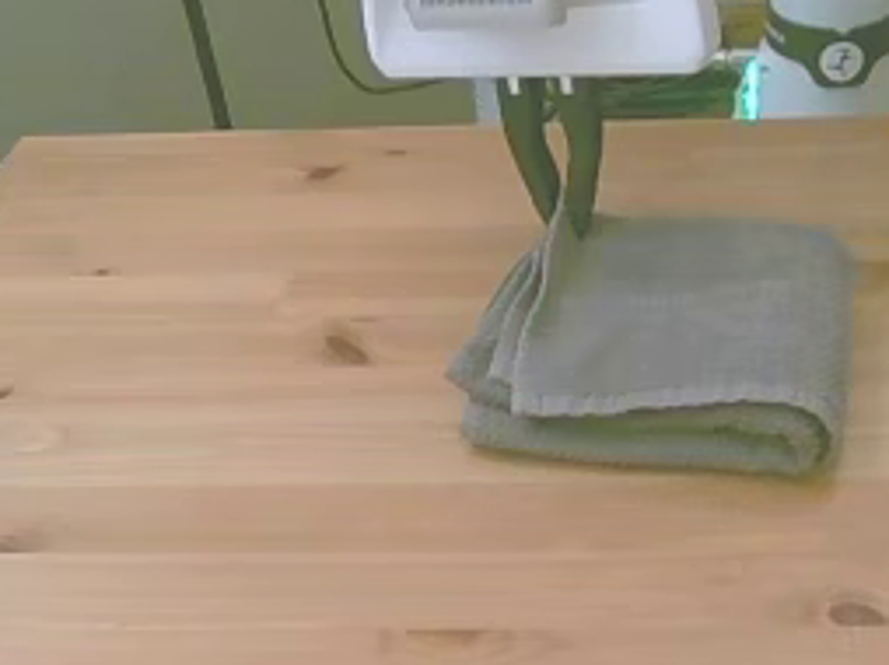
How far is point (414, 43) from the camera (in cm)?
77.4
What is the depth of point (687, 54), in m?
0.723
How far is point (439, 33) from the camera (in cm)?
76.6
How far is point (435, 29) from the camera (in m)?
0.766
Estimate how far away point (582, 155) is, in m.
0.777
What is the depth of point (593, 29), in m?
0.735
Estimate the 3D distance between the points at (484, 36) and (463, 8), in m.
0.019
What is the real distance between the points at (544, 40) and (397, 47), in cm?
9.1
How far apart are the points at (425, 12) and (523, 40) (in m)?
0.059
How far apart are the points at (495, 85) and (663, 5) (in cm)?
11.7
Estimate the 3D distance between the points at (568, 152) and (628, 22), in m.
0.090
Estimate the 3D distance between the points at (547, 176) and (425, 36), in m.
0.108
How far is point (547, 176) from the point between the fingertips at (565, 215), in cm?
2.5
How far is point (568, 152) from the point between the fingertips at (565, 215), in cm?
4.7
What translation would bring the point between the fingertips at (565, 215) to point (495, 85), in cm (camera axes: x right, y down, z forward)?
-3.8, -7.3, -3.4
